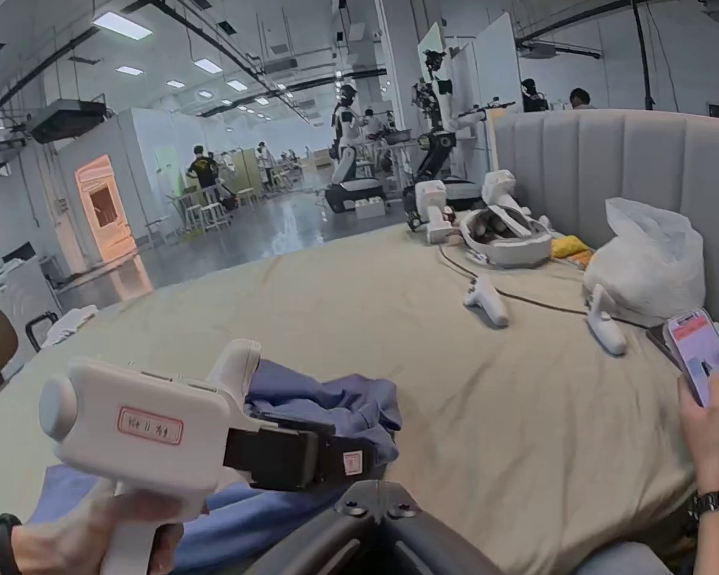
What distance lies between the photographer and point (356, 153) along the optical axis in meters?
4.069

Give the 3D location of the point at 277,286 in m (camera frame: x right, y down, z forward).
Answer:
(-0.231, -0.005, 0.954)

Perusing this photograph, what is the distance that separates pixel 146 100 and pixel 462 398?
8465 millimetres

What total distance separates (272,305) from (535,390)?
2.062 feet

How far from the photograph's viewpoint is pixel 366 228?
3.433 metres

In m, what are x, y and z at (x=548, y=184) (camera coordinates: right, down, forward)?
(0.565, -0.330, 0.920)

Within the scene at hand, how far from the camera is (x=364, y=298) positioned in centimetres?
76.8

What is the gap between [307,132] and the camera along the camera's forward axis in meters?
6.938

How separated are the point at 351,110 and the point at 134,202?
503.3 cm

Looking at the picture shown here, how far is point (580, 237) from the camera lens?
820mm

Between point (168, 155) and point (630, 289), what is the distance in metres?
7.981

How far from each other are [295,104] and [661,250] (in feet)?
24.942

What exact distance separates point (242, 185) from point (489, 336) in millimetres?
7091

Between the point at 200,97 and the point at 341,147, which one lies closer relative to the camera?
the point at 341,147

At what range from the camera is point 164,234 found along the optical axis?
6.109 m

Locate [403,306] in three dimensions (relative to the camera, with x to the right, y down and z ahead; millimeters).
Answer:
(89, 37, 694)

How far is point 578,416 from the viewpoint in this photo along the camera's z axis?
34.3cm

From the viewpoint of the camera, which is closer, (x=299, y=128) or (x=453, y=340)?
(x=453, y=340)

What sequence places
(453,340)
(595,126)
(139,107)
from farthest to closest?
(139,107), (595,126), (453,340)

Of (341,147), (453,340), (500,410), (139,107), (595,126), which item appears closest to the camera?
(500,410)

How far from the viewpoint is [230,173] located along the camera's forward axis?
6635 mm

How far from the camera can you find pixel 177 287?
47.93 inches

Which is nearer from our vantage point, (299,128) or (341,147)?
(341,147)
